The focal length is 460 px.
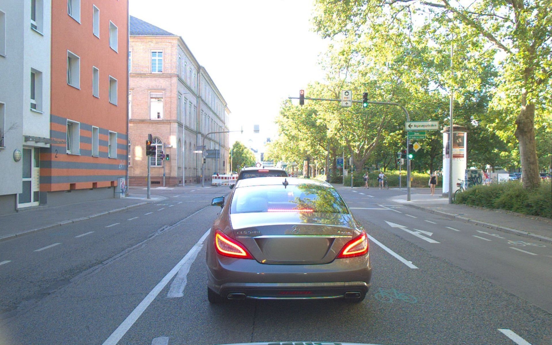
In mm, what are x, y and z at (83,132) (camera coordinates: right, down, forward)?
(-8834, -1594, 20851)

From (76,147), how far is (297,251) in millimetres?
18368

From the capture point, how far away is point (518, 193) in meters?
16.9

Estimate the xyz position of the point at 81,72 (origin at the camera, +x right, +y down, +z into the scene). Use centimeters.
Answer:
(-883, -410, 2059)

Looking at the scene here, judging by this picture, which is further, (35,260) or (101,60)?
(101,60)

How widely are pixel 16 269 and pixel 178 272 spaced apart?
2777 millimetres

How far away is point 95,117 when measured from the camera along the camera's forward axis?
22.3 meters

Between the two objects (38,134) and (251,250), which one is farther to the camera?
(38,134)

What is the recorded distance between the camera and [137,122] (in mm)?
44049

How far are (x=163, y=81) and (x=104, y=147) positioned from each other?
865 inches

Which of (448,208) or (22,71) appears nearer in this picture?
(22,71)

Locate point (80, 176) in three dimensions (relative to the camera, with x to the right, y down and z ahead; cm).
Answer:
(-881, 29, 2044)

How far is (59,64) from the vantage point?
1837 centimetres

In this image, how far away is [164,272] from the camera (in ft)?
23.6

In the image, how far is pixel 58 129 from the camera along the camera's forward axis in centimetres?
1828

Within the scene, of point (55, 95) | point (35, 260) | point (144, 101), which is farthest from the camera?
point (144, 101)

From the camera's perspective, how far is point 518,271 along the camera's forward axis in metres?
7.51

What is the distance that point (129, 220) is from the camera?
1516 cm

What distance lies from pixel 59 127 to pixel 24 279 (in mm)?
12983

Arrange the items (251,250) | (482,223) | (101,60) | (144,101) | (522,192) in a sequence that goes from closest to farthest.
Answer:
(251,250) → (482,223) → (522,192) → (101,60) → (144,101)

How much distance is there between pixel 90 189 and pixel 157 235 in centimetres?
1223

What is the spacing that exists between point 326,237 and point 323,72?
144 ft

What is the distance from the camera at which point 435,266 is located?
7.74m
